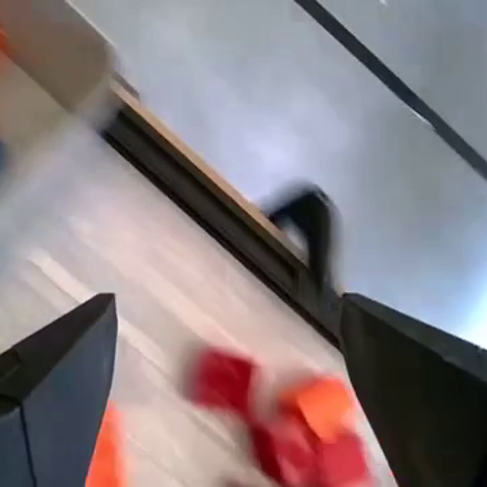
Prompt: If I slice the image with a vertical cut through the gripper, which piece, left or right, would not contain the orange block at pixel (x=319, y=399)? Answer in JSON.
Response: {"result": "left"}

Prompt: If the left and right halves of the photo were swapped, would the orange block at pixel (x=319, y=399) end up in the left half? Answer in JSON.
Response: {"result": "yes"}

